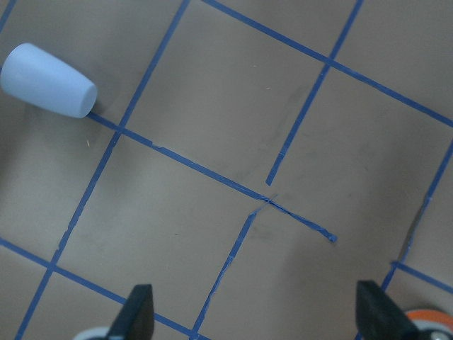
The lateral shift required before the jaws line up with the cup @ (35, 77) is 0.27 m left.
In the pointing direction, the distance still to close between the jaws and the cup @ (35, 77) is 0.29 m.
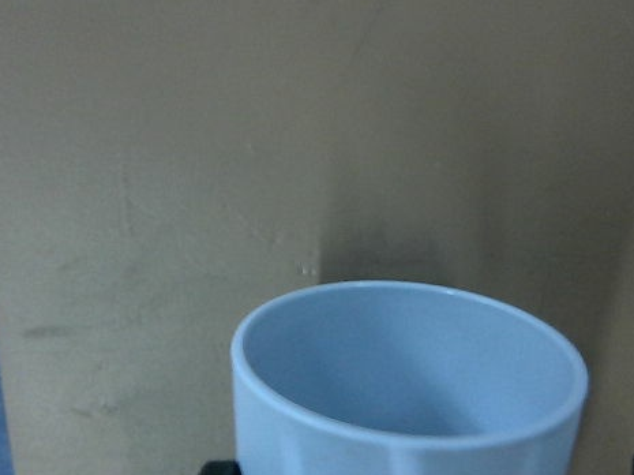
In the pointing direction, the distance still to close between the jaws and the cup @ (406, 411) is 0.02 m.
